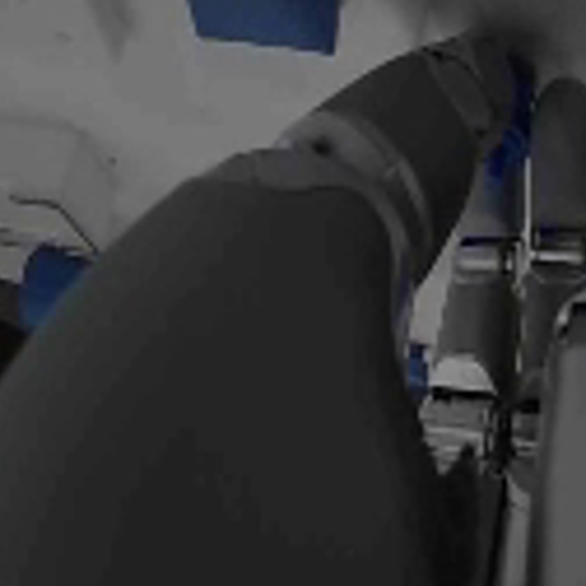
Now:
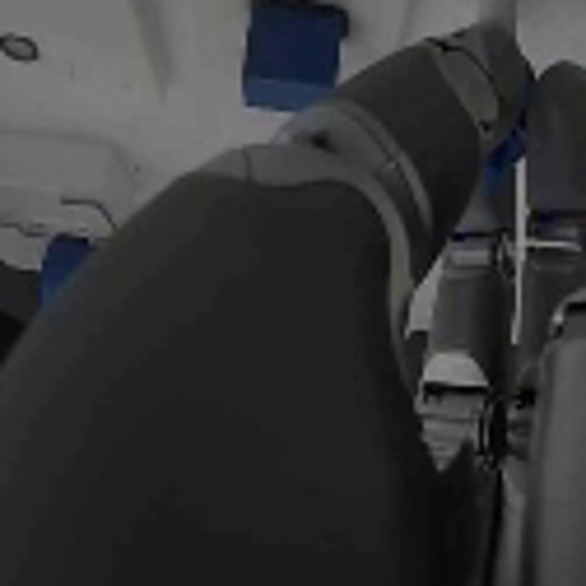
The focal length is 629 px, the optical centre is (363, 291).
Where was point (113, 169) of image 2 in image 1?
[79, 161]
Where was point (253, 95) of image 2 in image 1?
[205, 16]
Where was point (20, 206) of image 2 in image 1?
out of view
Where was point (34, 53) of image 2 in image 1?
out of view
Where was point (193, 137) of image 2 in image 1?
[167, 114]
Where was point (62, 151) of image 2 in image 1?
[15, 137]
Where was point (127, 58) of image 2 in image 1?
out of view
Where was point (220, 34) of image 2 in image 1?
out of view
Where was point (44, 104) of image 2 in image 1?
out of view
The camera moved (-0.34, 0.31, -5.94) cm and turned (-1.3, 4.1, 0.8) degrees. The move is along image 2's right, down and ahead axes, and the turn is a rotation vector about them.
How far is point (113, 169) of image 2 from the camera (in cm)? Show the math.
In image 1: (79, 161)
Lens distortion: too large to triangulate
Depth by eye ≈ 23.0 cm
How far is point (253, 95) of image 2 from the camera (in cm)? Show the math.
In image 1: (205, 16)
Lens distortion: too large to triangulate
Depth by eye ≈ 14.2 cm
